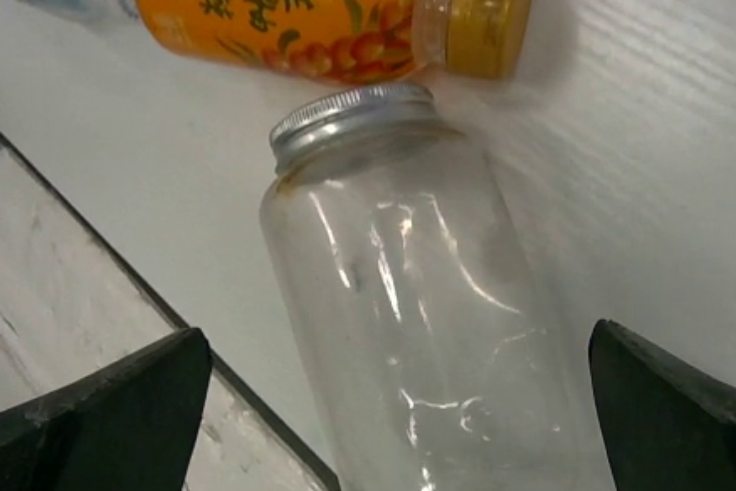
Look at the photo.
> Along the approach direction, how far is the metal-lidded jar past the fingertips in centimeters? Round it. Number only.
2
